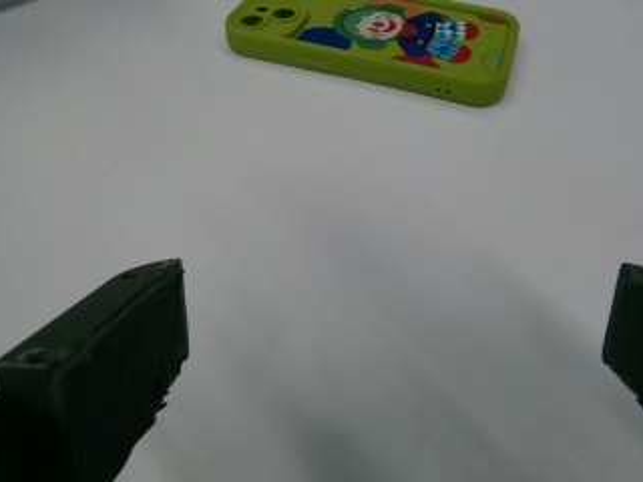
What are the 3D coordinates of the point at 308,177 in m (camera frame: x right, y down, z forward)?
(-0.005, -0.027, 0.185)

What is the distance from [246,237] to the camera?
16.8 centimetres

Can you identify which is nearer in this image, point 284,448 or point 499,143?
point 284,448

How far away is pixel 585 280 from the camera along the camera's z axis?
14.8 cm

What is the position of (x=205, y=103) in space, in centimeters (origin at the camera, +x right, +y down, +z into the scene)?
(-5.6, -6.7, 21.7)

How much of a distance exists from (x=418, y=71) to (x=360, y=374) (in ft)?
0.48

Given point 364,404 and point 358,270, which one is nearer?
point 364,404

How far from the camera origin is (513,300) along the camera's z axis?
0.478ft

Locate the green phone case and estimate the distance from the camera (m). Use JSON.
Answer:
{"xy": [374, 47], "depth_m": 0.220}

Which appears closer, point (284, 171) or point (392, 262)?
point (392, 262)

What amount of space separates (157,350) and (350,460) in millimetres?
70

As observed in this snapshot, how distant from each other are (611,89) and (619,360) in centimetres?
18.7

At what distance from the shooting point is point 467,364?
0.439 ft

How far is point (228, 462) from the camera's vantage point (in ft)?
0.40

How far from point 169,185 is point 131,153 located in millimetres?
29

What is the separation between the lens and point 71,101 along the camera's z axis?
224mm

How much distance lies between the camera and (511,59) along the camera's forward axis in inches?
8.22

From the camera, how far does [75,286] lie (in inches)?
6.32
